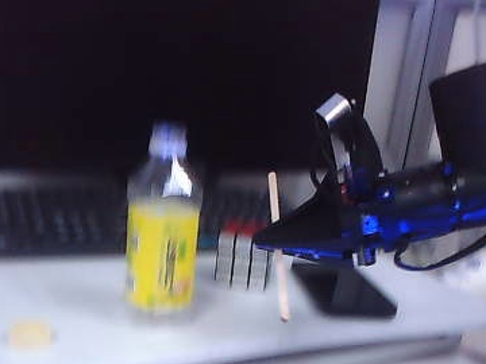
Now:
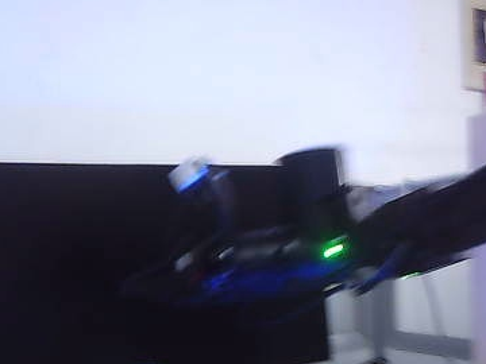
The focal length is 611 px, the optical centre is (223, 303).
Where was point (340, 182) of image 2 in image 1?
moved
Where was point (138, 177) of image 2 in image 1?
out of view
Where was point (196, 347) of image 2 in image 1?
[215, 133]
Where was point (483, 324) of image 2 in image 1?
out of view
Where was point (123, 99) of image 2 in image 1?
out of view
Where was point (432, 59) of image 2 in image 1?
out of view
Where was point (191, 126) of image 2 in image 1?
out of view
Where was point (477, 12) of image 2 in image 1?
out of view
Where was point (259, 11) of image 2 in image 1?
out of view
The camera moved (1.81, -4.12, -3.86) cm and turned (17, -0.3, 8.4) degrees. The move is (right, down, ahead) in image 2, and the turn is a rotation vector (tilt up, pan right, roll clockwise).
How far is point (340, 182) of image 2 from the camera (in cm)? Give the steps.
In image 1: it moved, so can't triangulate
Depth by eye ≈ 50.0 cm
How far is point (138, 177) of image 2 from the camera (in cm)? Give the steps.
In image 1: out of view, so can't triangulate
Depth by eye ≈ 87.2 cm
